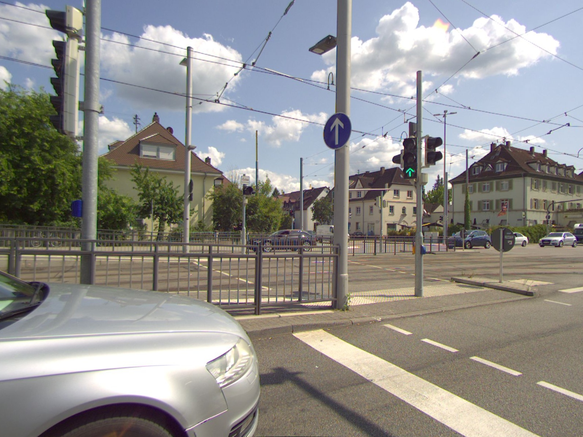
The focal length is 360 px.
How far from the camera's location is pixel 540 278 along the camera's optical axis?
990 centimetres

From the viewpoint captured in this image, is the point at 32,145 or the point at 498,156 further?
the point at 498,156

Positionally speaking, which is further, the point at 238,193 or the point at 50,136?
the point at 238,193

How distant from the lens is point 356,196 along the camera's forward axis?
71.4m

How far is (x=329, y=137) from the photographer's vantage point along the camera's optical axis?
6138 millimetres

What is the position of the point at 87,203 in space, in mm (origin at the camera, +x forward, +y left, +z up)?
(4242, 2400, 169)

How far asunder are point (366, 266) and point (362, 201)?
192 feet

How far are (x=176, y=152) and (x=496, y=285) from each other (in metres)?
29.4

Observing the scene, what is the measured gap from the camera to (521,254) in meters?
19.5

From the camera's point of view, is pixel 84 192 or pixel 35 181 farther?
pixel 35 181

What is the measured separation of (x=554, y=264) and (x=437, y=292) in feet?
32.4

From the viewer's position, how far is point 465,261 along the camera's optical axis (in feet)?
48.2

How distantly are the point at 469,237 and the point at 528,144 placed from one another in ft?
166

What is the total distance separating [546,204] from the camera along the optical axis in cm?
5818

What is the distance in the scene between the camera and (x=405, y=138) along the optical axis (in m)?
7.21

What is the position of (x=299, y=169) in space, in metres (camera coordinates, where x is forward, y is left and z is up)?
(32.80, -0.74, 4.34)

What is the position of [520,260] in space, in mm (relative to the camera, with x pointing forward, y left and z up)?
(15359, -9854, -1748)

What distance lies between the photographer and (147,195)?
26947mm

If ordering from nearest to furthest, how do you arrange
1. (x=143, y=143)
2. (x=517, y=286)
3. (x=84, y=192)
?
(x=84, y=192) < (x=517, y=286) < (x=143, y=143)

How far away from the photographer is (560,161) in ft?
205

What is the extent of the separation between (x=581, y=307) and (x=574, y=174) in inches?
2965

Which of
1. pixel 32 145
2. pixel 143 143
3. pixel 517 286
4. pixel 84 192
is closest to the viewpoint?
pixel 84 192

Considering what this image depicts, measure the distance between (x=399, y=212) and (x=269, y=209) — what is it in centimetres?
3755
